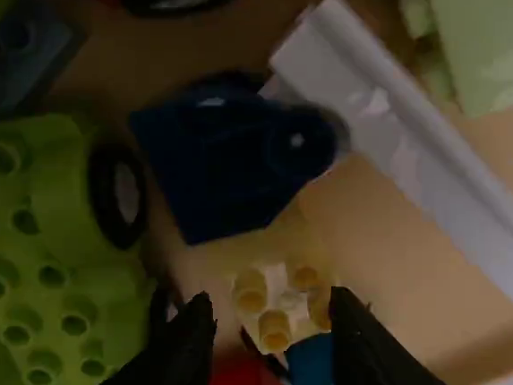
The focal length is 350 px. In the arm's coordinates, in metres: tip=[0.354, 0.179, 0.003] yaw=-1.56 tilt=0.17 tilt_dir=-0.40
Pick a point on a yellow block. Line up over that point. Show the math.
Yellow block: pixel (291, 303)
Where the gripper would land: (272, 297)
Error right in the picture ≈ 0.005 m
Error up in the picture ≈ -0.003 m
Picture right, in the arm's axes = (cos(yaw), sin(yaw)) = (cos(-1.56), sin(-1.56)) = (0.011, -1.000)
Picture up, in the arm's axes = (-sin(yaw), cos(yaw)) = (1.000, 0.011)
Move = error right · picture right + error up · picture up = 0.005 · (0.011, -1.000) + (-0.003) · (1.000, 0.011) = (-0.003, -0.005) m
Goal = tip + move = (0.354, 0.179) + (-0.003, -0.005) = (0.351, 0.174) m
Length of the move = √((-0.003)² + (-0.005)²) = 0.006 m
Lined up already (within 0.02 m)? 0.006 < 0.02, so yes
